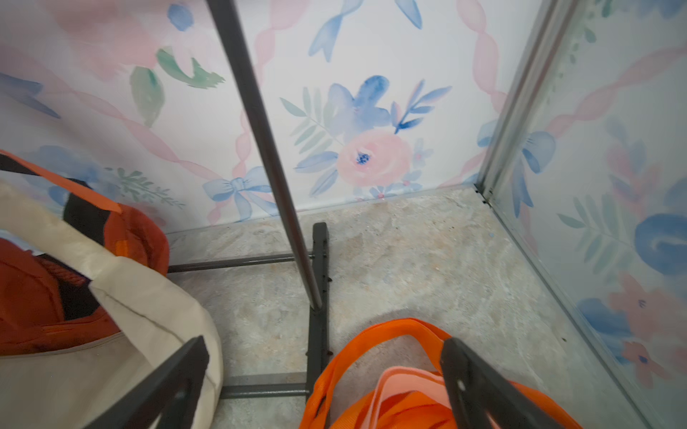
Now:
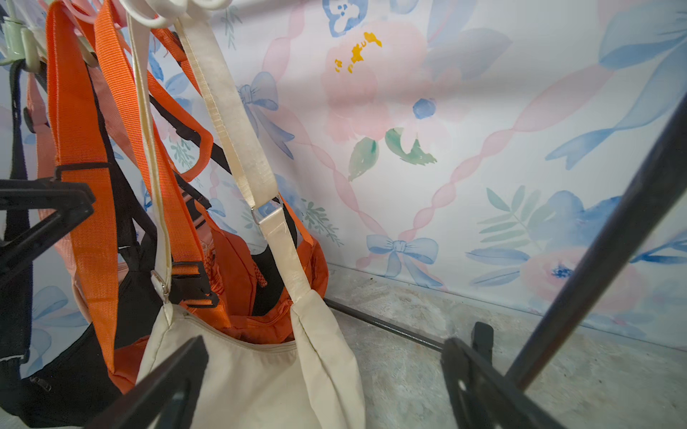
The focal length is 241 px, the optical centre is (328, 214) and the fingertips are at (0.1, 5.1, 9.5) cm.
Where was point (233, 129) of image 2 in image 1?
out of view
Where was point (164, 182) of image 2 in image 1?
out of view
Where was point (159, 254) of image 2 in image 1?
out of view
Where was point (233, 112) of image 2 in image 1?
out of view
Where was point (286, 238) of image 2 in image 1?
[24, 207]
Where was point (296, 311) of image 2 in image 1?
[98, 287]
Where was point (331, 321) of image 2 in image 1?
[155, 278]
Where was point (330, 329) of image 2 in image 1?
[155, 286]
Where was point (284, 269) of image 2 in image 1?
[56, 245]
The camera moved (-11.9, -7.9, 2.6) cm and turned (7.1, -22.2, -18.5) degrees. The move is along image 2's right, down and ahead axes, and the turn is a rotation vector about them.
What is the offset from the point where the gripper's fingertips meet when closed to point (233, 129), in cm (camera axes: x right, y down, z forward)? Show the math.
Same point in image 1: out of view, so can't triangulate
Estimated depth ≈ 21.0 cm
Right of the camera ≈ -8.2 cm
Down from the camera ≈ -7.0 cm
From the fingertips = (right, down, depth) − fingertips = (-8.2, -7.0, 21.0) − (0.1, 5.1, 9.5) = (-8.3, -12.1, 11.5) cm
Between the fingers? no
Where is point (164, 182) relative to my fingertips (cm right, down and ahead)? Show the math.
Same point in image 1: out of view, so can't triangulate
Estimated depth ≈ 23.3 cm
Right of the camera ≈ -15.9 cm
Down from the camera ≈ -2.9 cm
From the fingertips = (right, down, depth) − fingertips = (-15.9, -2.9, 23.3) − (0.1, 5.1, 9.5) = (-16.0, -8.0, 13.8) cm
Between the fingers? no
